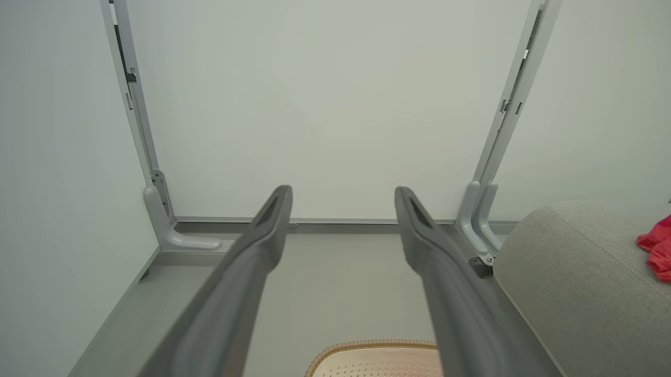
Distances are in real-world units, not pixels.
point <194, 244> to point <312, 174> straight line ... 0.37 m
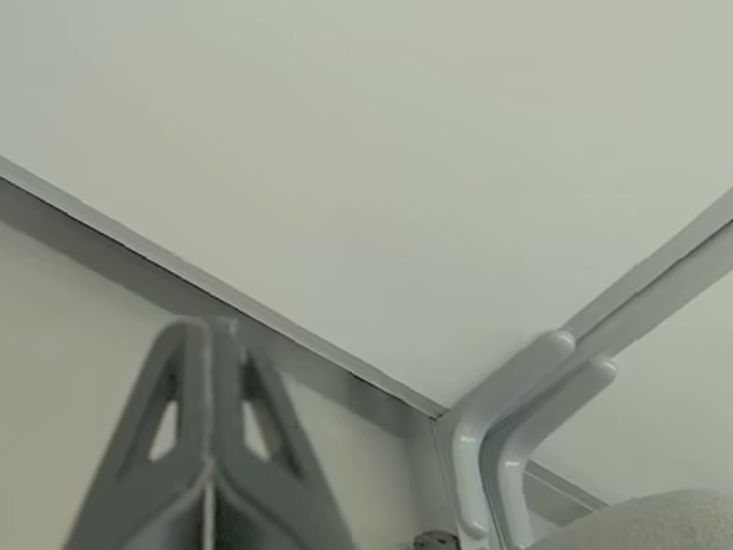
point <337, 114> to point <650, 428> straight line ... 0.54 m
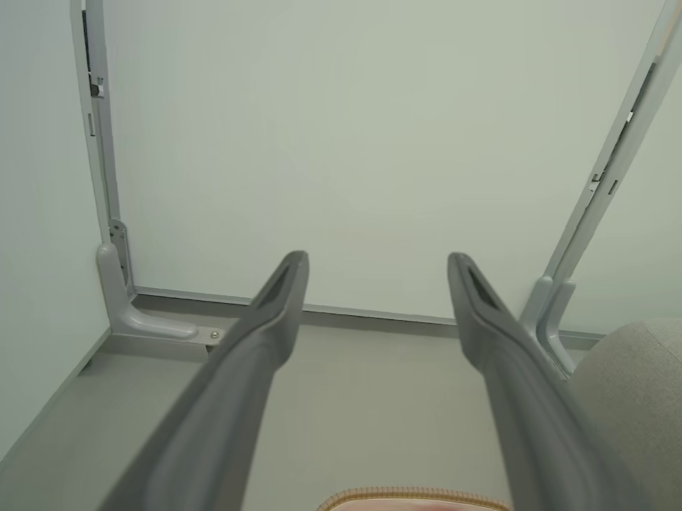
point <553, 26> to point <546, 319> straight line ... 0.65 m
